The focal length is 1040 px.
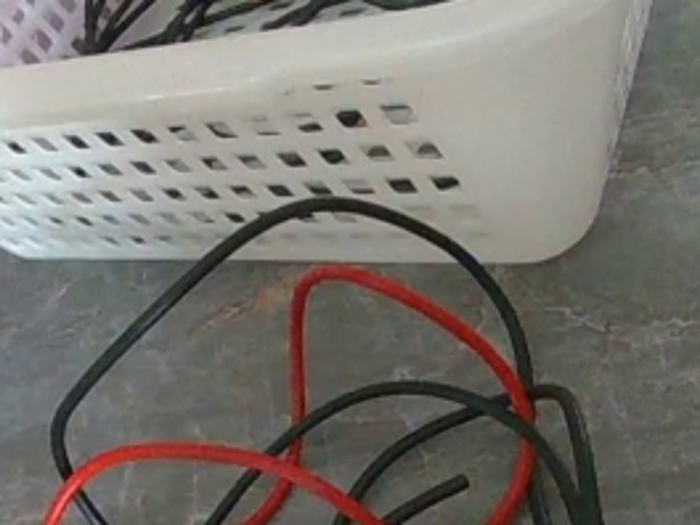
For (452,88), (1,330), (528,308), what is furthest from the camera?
(1,330)

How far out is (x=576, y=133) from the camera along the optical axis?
218mm

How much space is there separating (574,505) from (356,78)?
0.100m

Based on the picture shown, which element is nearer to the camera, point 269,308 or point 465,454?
point 465,454

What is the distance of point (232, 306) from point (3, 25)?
142mm

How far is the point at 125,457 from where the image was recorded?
0.259 meters

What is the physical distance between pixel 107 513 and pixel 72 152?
95 millimetres

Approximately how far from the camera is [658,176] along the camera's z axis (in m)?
0.276

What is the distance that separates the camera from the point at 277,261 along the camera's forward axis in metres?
0.304

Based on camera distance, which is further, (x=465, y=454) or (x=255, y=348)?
(x=255, y=348)

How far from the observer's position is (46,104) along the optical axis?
202 mm

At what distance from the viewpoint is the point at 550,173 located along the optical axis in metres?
0.226

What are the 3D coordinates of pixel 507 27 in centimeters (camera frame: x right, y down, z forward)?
(2.3, -3.5, 16.5)

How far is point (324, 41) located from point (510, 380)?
9.5cm

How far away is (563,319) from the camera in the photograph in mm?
257

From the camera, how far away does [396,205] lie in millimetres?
242

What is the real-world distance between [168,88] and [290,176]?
0.055 meters

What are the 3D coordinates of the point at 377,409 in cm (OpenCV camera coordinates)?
(0.6, 3.7, 25.8)

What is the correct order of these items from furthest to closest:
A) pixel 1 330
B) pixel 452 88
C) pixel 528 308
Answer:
1. pixel 1 330
2. pixel 528 308
3. pixel 452 88

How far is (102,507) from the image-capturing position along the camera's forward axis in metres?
0.267

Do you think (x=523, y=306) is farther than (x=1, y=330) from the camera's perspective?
No

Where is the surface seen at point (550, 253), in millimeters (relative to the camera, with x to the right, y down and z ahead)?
(47, -2, 257)

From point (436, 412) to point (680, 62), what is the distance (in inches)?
4.81
